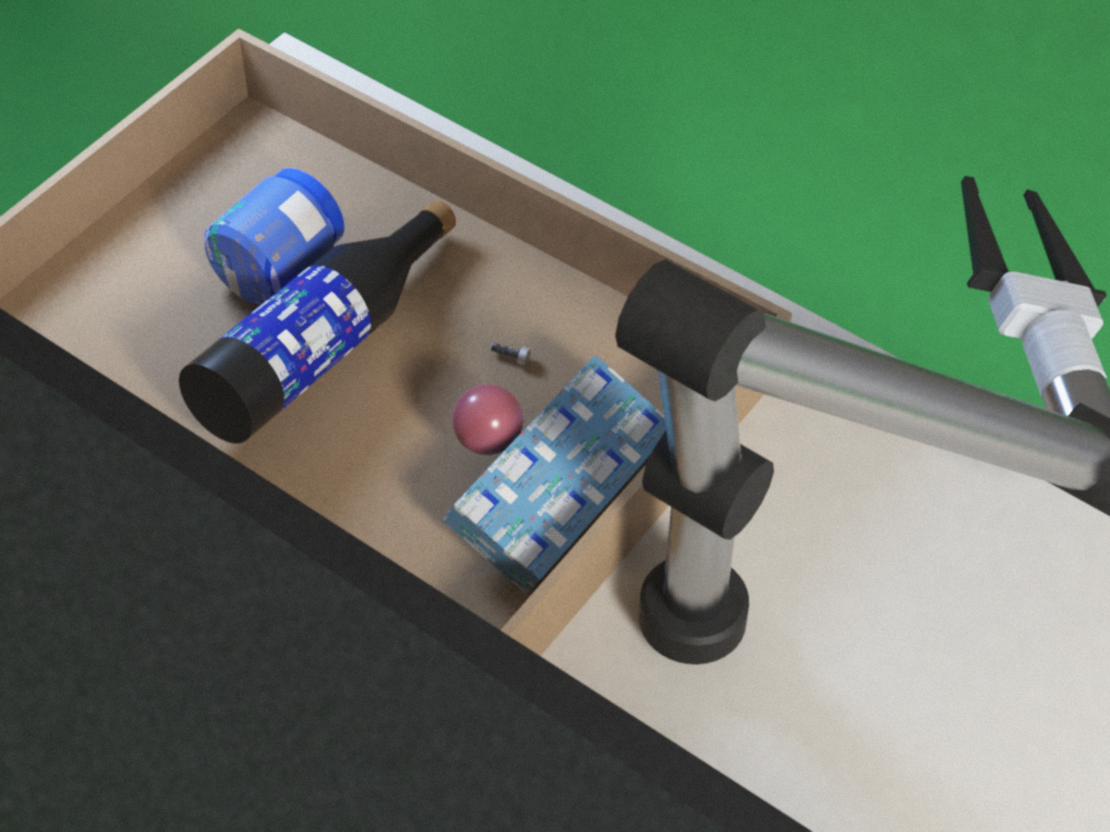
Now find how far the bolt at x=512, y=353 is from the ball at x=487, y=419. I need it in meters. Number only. 0.14
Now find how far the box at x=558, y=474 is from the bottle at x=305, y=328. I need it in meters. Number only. 0.24
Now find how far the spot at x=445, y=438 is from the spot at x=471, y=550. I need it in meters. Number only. 0.11
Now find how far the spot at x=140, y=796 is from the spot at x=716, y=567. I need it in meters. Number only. 0.44
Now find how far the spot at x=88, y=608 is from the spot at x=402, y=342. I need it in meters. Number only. 0.65
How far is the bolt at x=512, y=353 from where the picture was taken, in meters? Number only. 1.68
